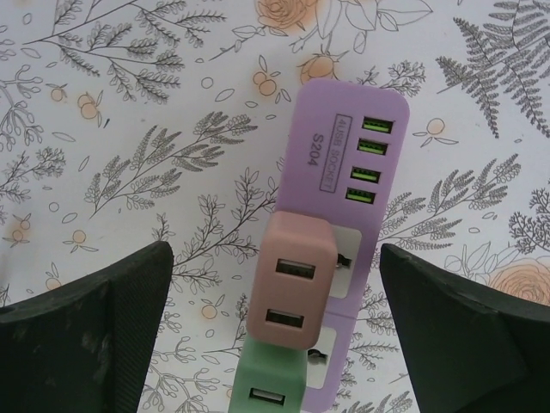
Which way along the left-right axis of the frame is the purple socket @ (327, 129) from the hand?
Right
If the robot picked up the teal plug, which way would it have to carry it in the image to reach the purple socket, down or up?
Up
